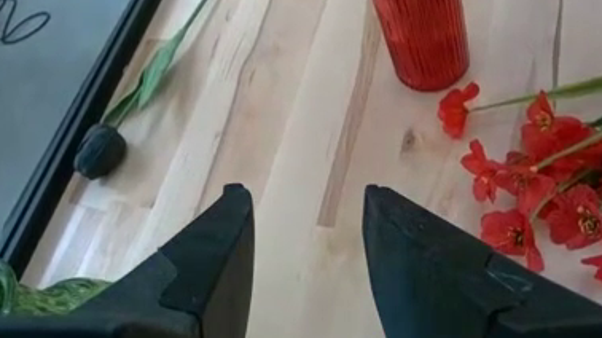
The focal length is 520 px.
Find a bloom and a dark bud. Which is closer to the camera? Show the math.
Bloom: at (507, 233), depth: about 24.8 cm
Dark bud: at (104, 144), depth: about 41.2 cm
Compare the depths: 24.8 < 41.2
Closer: bloom
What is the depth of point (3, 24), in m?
2.330
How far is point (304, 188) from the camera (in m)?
0.350
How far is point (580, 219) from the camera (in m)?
0.219
